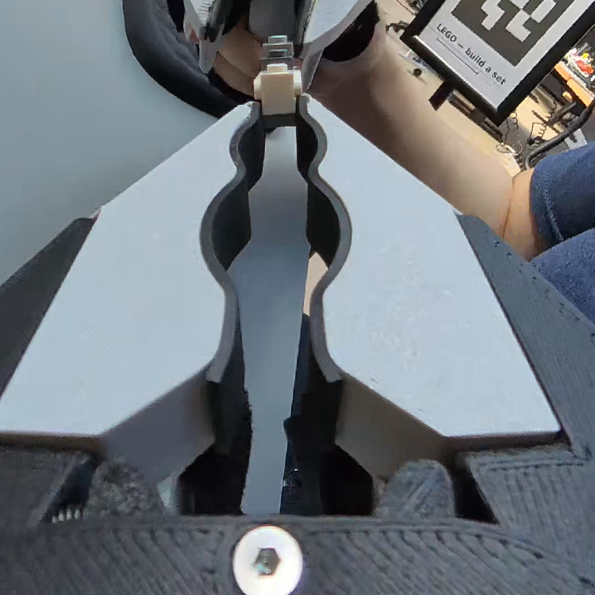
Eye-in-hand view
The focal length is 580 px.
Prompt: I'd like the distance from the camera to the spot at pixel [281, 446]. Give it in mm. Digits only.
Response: 251

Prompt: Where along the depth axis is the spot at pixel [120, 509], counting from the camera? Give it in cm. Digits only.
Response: 6.4

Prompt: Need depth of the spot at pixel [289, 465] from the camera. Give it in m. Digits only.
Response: 0.258

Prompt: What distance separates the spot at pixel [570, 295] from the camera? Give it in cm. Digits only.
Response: 28.3

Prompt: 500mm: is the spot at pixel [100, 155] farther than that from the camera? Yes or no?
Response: No

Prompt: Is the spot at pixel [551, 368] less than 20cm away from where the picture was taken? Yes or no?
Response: Yes

